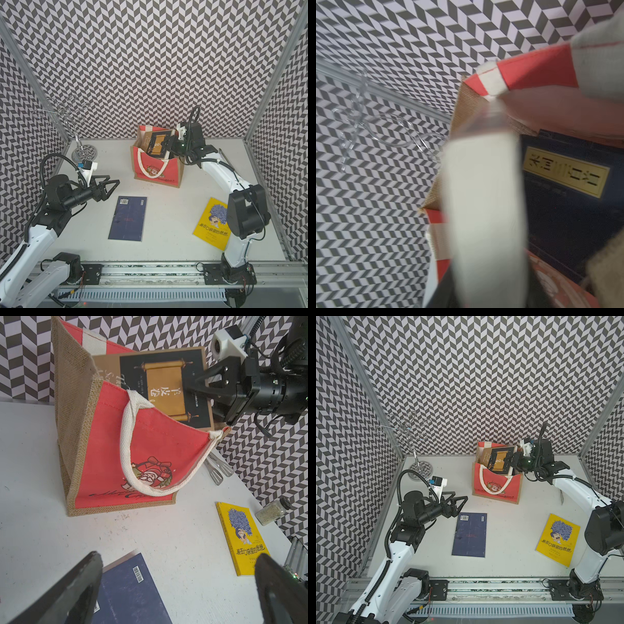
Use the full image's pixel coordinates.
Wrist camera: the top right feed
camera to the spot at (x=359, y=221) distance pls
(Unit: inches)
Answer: 22.8 in
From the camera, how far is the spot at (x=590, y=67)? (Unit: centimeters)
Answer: 9.3 cm
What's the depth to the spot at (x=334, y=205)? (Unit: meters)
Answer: 0.541 m
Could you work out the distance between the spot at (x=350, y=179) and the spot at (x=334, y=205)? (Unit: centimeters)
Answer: 8.2 cm
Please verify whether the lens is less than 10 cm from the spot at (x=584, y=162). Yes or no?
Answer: no
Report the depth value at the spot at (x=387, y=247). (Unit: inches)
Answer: 24.6 in
